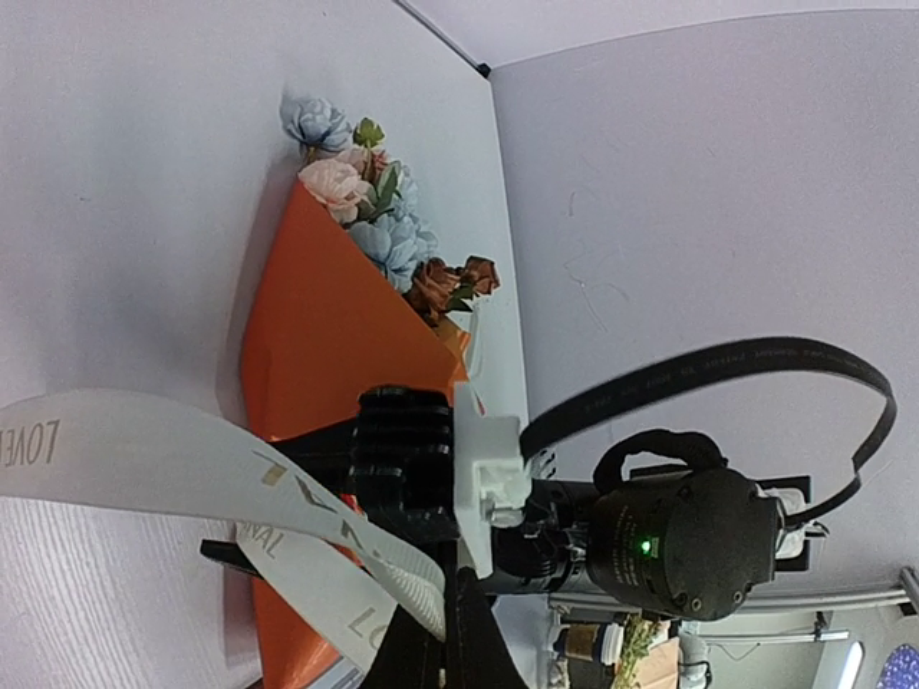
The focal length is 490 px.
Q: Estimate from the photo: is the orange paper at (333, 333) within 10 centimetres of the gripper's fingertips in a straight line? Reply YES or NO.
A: NO
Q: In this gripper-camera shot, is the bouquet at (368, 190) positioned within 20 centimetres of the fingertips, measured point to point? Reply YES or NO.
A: NO
